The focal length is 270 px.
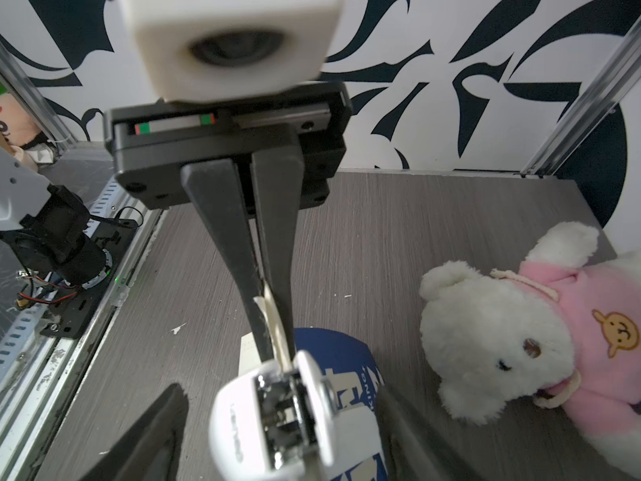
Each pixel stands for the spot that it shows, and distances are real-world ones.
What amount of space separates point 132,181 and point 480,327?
0.298 meters

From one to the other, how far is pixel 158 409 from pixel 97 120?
0.699 meters

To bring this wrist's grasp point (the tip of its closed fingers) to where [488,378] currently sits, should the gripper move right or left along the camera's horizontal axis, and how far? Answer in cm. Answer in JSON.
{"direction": "right", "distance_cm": 16.2}

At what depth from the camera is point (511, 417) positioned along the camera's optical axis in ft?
1.038

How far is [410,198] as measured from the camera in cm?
49.4

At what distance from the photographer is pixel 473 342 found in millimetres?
271

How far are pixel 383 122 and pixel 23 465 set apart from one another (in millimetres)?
689

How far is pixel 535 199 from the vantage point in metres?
0.491

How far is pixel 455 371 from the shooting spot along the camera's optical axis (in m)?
0.282

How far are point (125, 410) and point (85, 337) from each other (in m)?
0.120

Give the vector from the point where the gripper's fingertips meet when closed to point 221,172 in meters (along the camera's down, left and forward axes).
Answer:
(-0.074, 0.025, 0.001)

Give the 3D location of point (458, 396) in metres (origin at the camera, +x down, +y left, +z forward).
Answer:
(0.146, -0.136, 0.287)

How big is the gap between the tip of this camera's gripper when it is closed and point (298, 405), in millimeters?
16

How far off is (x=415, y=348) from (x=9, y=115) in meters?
0.869

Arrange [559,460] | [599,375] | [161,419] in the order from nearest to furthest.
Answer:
[161,419] → [599,375] → [559,460]

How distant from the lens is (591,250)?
0.986 feet

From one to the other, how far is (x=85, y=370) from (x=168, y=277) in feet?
0.497

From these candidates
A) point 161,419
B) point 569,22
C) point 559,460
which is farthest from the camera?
point 569,22

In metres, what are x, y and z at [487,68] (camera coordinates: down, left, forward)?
(-0.249, -0.255, 0.456)

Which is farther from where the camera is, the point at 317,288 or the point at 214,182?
the point at 317,288

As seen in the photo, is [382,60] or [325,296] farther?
[382,60]

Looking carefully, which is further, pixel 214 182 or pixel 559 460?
pixel 559 460

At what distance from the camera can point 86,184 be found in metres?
0.499

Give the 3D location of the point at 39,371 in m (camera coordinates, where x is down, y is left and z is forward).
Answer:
(0.165, 0.378, 0.316)

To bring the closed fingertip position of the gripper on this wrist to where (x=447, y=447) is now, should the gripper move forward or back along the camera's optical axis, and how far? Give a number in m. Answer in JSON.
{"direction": "back", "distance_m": 0.025}

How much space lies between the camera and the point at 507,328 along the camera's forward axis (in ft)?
0.857

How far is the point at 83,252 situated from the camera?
34.4cm
